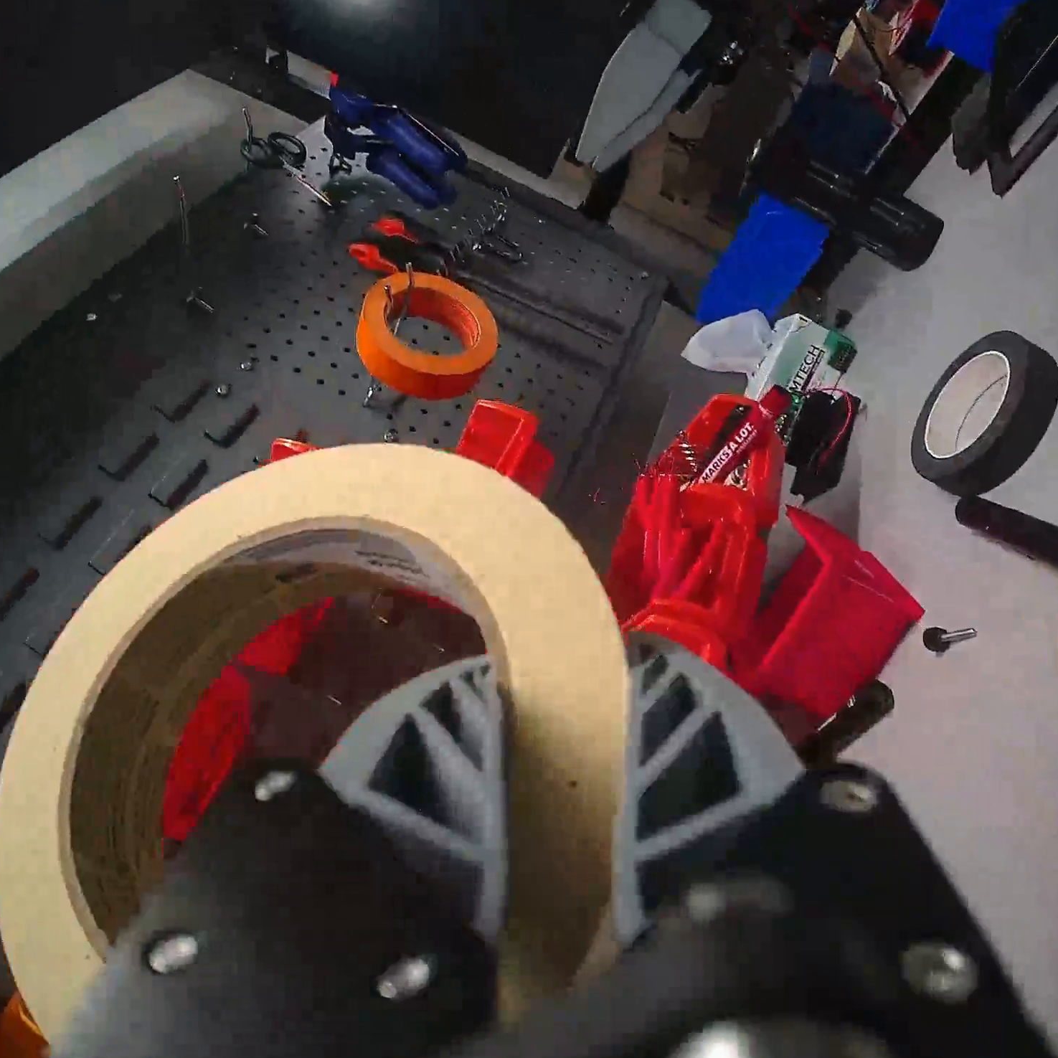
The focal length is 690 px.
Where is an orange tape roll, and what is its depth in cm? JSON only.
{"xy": [434, 298], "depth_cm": 61.9}
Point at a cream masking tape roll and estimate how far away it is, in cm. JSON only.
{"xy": [358, 516], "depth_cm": 13.2}
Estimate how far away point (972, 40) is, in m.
0.604
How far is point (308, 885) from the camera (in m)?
0.066
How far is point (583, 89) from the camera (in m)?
0.702
